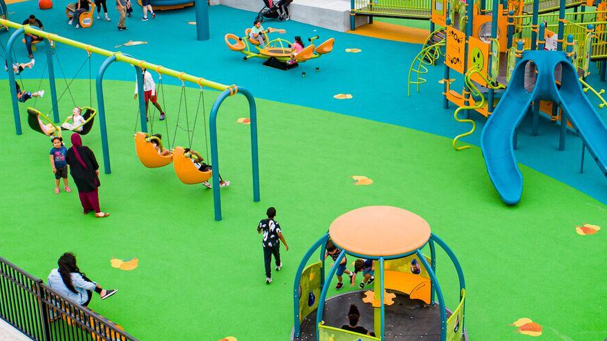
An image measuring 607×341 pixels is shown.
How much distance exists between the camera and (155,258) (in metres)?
13.3

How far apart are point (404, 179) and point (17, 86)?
829 cm

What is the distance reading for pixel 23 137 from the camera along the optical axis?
710 inches

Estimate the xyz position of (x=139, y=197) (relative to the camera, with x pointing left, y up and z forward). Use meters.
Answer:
(2.76, -0.45, 15.33)

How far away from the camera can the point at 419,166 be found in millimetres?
16294

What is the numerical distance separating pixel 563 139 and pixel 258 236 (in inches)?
267

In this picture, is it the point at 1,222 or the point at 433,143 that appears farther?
the point at 433,143

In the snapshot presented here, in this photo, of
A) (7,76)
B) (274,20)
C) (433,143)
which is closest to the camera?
(433,143)

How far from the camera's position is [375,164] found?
16.4 m

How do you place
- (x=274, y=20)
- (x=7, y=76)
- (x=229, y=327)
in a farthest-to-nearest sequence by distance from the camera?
(x=274, y=20), (x=7, y=76), (x=229, y=327)

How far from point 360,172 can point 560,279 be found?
4703 millimetres

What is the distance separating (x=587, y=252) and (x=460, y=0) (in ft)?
30.3

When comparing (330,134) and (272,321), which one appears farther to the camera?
(330,134)

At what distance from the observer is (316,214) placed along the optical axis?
47.7 feet

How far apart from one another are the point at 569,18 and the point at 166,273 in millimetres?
12579

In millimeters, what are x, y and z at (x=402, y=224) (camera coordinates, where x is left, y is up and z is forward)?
(-1197, -646, 10660)

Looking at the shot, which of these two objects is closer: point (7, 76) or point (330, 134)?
point (330, 134)

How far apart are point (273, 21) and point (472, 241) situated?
48.8ft

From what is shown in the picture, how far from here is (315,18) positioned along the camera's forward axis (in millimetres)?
26302

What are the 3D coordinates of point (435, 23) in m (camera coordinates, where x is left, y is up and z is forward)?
(-3.19, 3.55, 21.09)

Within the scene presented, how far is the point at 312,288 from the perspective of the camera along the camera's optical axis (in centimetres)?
1155

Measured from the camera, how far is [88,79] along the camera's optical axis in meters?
22.0

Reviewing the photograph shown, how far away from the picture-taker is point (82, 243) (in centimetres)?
1384
